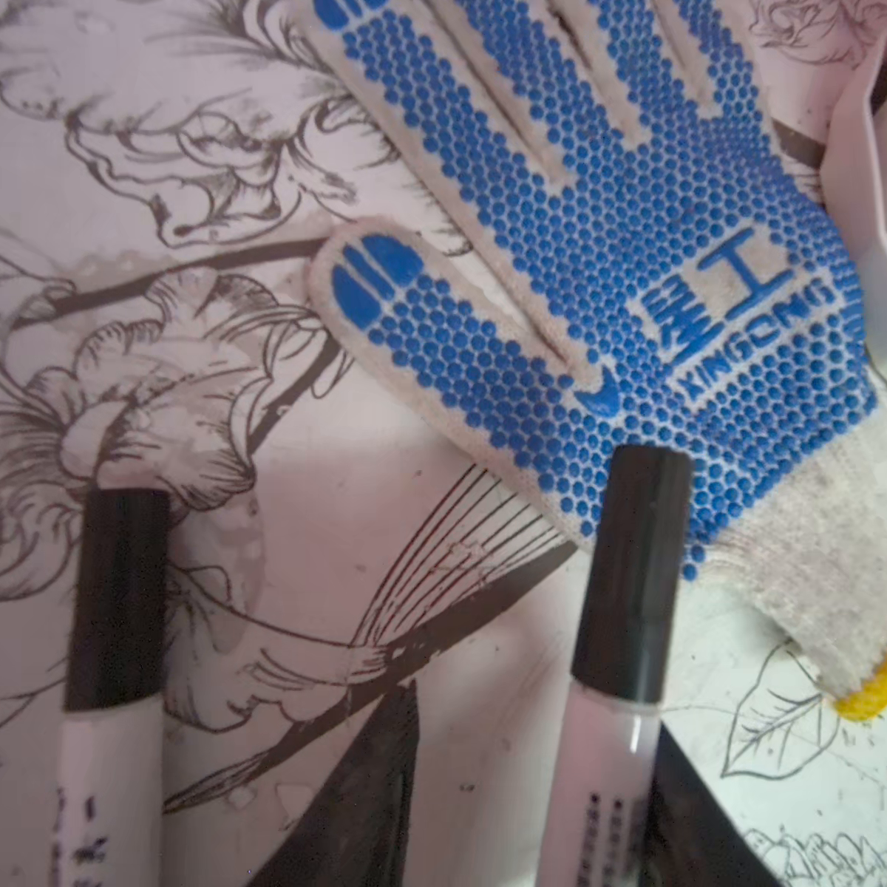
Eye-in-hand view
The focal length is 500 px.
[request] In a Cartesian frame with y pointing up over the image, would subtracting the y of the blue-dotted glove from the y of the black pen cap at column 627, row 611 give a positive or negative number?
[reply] negative
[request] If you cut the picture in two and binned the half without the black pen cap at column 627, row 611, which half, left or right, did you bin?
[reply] left
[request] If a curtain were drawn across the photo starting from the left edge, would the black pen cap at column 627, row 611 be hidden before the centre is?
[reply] no
